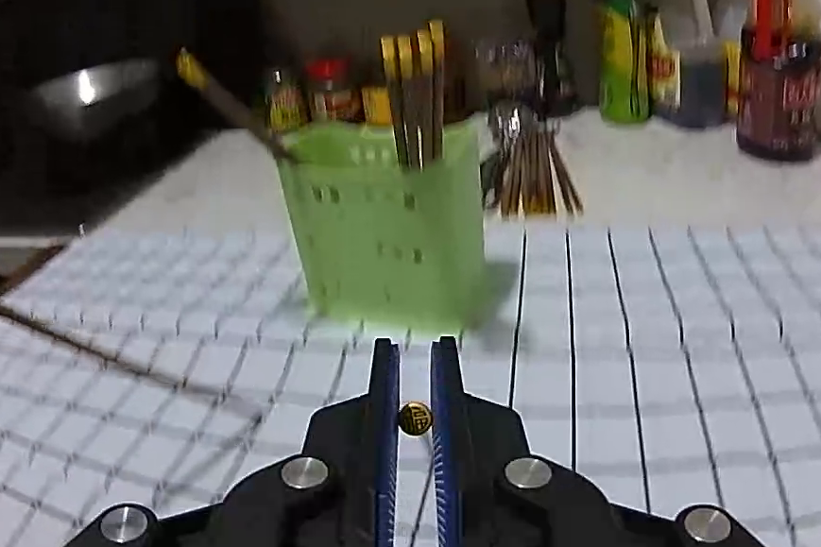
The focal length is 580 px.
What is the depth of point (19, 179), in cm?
92.7
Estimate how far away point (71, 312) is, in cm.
49.3
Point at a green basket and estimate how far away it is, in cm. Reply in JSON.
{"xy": [391, 245], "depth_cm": 40.5}
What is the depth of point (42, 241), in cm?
67.9
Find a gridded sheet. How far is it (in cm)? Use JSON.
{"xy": [774, 372], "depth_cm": 32.1}
